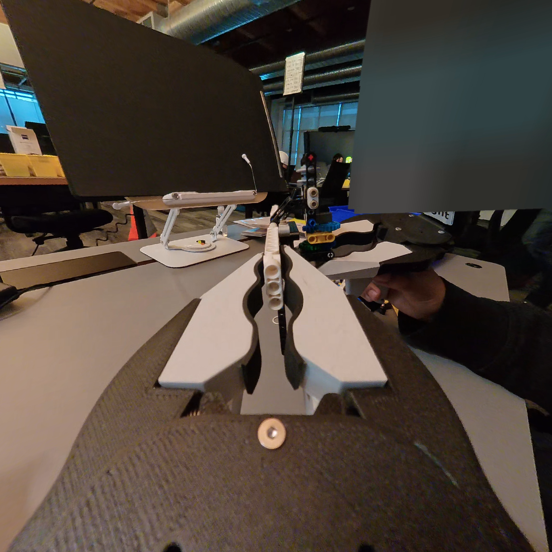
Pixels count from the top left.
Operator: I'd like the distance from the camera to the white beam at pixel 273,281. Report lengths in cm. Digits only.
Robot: 11.2
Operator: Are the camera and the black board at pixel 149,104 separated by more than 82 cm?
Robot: No.
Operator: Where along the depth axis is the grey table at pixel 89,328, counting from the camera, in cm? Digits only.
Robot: 28.9
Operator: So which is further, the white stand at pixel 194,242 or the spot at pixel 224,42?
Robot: spot at pixel 224,42
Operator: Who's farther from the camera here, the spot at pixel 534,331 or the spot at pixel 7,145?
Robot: spot at pixel 7,145
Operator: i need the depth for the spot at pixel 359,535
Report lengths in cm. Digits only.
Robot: 3.8
